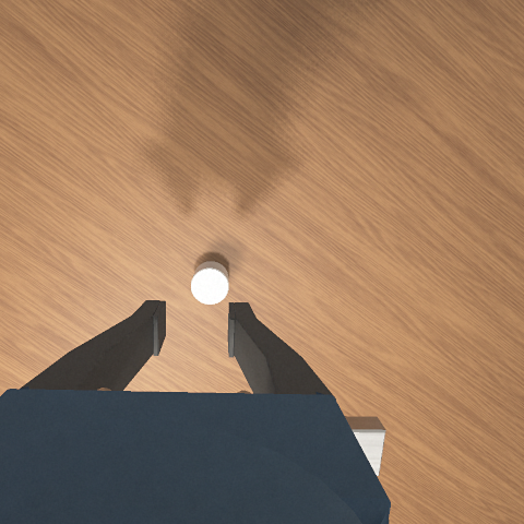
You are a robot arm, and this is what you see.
Prompt: Gripper needs to go left or right to reach pixel (501, 33)?
[A] right [B] left
Response: [A] right

Prompt: Gripper needs to go left or right to reach pixel (93, 233)?
[A] right [B] left
Response: [B] left

Prompt: Gripper needs to go left or right to reach pixel (73, 302)?
[A] left [B] right
Response: [A] left

